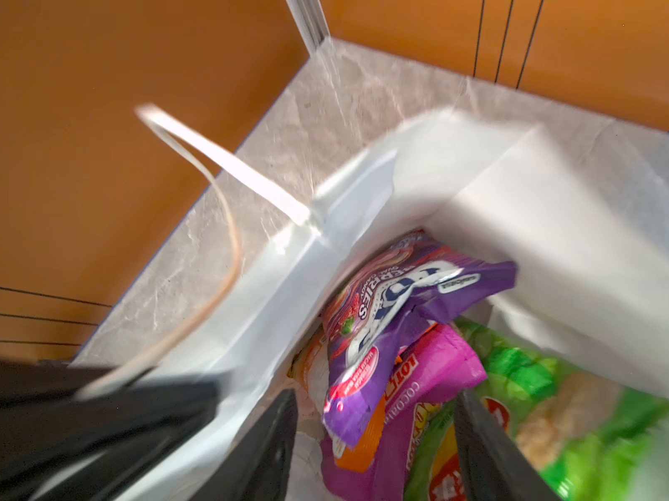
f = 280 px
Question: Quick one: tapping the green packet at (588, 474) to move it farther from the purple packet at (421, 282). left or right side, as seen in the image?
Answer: left

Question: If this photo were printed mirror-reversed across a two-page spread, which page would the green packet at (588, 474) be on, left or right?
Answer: left

